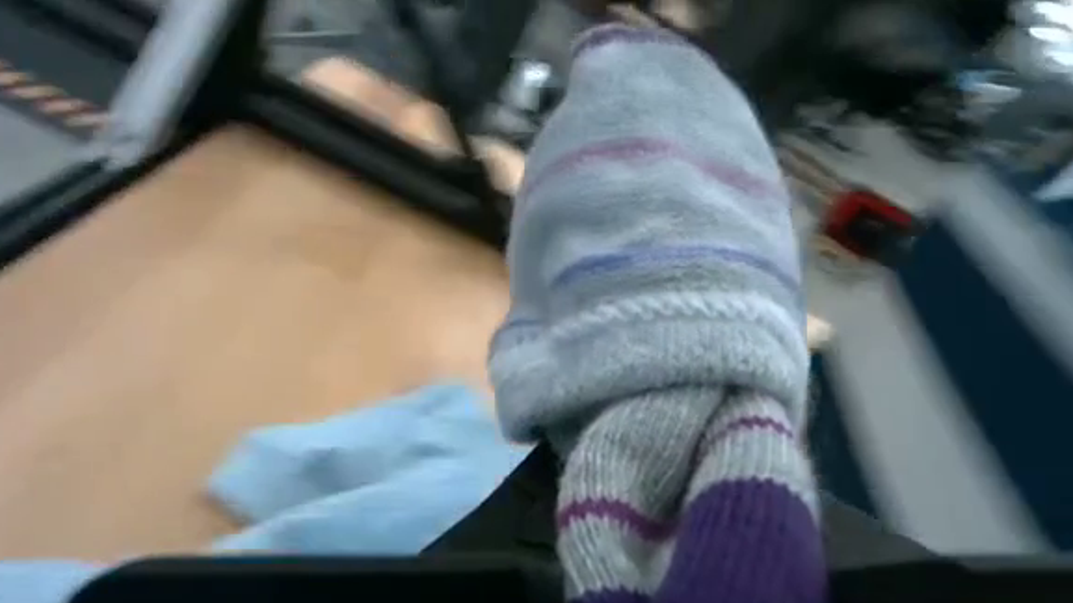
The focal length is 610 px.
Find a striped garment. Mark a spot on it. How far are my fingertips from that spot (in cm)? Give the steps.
Where the fingertips would meet: at (626, 432), depth ≈ 10.9 cm
Striped garment: at (649, 352), depth ≈ 7.5 cm
Ahead = object depth - fingertip depth = 7.5 - 10.9 = -3.4 cm
Right of the fingertips ≈ 0.0 cm
Down from the fingertips ≈ -1.6 cm
Total distance = √(ahead² + right² + down²) = √((-3.4)² + 0.0² + (-1.6)²) = 3.8 cm
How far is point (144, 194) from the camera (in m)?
0.36
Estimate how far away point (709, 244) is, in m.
0.08
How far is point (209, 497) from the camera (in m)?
0.26
